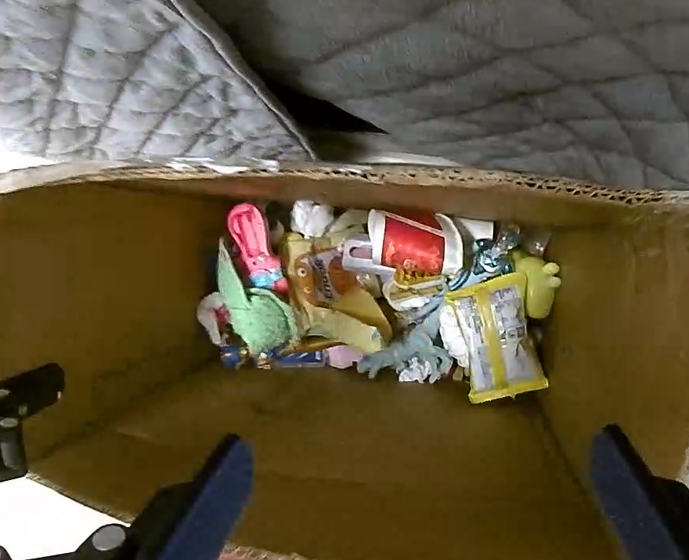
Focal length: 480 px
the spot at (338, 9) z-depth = 168 millimetres
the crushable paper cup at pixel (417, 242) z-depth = 364 millimetres
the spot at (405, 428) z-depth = 375 millimetres
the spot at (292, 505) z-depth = 259 millimetres
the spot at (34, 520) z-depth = 743 millimetres
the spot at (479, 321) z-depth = 440 millimetres
